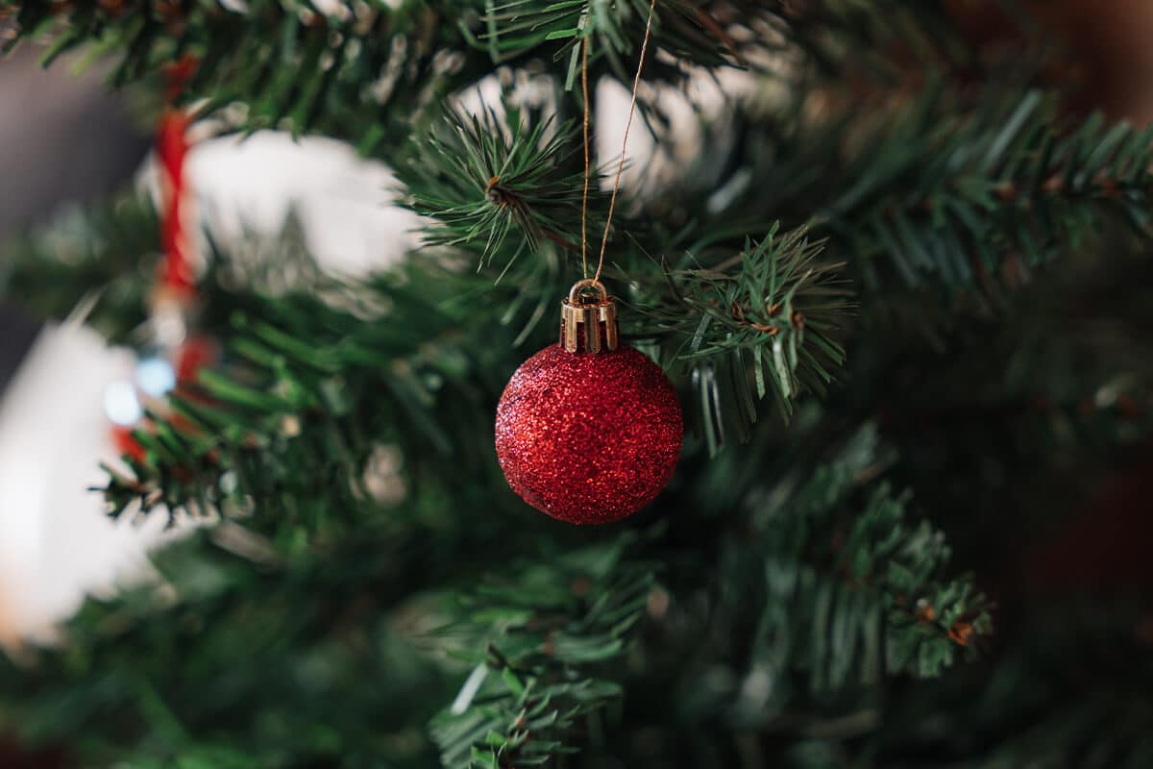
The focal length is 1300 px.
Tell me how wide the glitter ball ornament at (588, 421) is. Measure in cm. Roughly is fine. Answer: Something like 4 centimetres.
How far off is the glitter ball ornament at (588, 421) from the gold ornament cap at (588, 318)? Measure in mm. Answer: Close to 24 millimetres.
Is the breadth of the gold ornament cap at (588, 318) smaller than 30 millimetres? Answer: yes
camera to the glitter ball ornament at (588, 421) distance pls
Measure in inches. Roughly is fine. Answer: Somewhere near 12 inches.
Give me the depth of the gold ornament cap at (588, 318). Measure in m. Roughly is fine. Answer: That's 0.30 metres.
